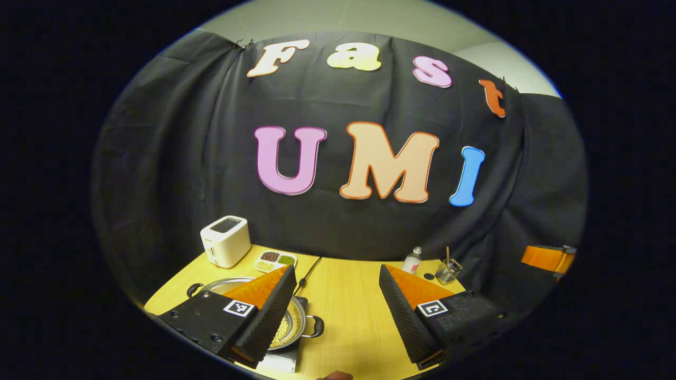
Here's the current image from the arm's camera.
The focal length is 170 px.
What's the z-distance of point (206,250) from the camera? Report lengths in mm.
441 mm
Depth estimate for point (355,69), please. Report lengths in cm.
50 cm
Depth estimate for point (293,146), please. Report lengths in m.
0.60 m
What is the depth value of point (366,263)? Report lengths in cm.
70 cm
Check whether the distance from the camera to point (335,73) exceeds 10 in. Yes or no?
yes
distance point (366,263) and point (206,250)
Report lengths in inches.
27 in
